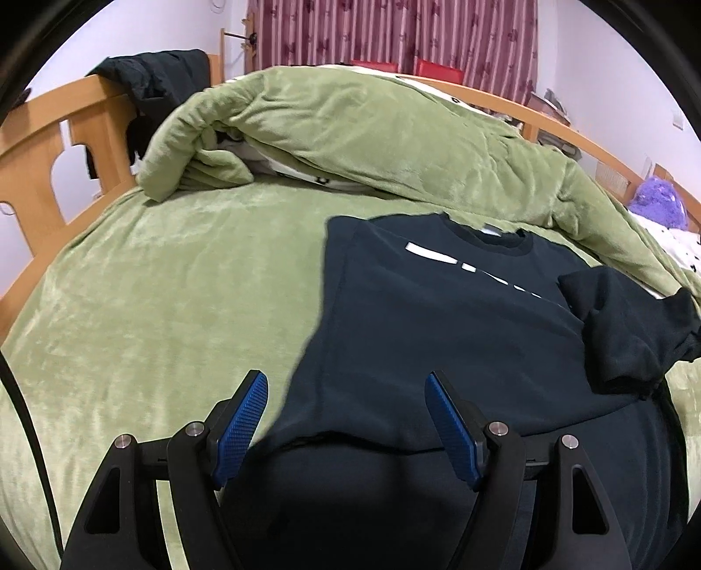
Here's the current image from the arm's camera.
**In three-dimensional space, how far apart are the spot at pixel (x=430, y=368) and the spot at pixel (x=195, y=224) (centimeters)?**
Around 40.5 cm

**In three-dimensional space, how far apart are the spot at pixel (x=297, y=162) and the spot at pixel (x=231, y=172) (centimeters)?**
Around 14.6 cm

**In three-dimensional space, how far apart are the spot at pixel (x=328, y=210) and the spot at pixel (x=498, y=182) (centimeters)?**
Around 34.1 cm

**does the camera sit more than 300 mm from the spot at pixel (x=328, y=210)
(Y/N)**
Y

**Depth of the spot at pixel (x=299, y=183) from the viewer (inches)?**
Around 19.1 in

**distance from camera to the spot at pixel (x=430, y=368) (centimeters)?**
Around 20.3 cm

